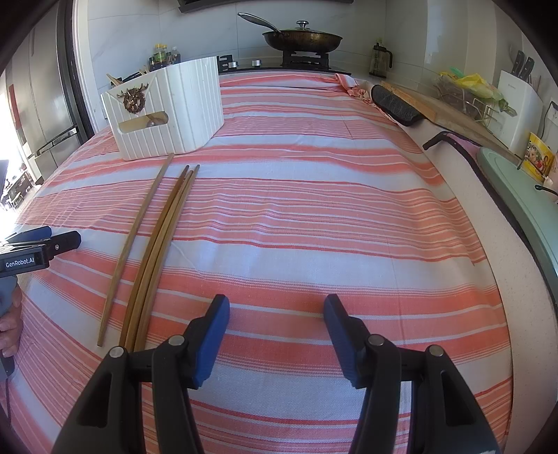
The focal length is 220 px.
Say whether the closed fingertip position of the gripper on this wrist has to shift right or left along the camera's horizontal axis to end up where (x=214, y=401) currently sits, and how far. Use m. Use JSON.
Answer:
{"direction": "left", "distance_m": 0.033}

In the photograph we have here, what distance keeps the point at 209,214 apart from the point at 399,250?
0.152 meters

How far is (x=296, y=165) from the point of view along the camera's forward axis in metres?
0.212

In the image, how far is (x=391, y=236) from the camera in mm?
150

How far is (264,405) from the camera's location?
8.4 cm

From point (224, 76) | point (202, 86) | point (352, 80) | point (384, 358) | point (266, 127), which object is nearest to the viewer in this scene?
point (384, 358)

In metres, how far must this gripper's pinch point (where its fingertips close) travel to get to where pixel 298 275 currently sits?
0.020

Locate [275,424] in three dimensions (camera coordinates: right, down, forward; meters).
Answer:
(0.000, 0.090, 0.077)

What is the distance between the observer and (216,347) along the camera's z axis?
8.6 cm

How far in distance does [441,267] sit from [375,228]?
6.3 centimetres

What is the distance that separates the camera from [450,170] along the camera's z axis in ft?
0.557

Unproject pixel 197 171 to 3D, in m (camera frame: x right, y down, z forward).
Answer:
(-0.085, -0.076, 0.215)

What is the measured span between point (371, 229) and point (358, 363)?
4.47 inches

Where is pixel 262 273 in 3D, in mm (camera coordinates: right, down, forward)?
(-8, 20, 135)

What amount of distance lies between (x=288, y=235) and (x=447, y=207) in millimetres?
173

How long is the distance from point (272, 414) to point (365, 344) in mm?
59

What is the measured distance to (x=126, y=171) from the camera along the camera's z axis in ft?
0.770

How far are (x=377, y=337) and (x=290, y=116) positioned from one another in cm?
34.8

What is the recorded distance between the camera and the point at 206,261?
0.141m

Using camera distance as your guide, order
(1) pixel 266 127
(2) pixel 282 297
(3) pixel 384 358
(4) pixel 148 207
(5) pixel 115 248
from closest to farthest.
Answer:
(3) pixel 384 358 < (2) pixel 282 297 < (5) pixel 115 248 < (4) pixel 148 207 < (1) pixel 266 127

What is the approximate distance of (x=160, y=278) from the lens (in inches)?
5.22

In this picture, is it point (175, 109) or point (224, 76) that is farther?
point (224, 76)

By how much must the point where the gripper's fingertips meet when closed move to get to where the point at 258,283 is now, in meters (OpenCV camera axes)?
(-0.012, -0.011, 0.001)

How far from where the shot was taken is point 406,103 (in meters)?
0.257

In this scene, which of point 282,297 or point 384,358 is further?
point 282,297

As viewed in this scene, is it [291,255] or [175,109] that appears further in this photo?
[175,109]

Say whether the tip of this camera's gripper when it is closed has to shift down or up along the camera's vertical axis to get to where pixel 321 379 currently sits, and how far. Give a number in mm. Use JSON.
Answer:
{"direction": "down", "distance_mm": 35}
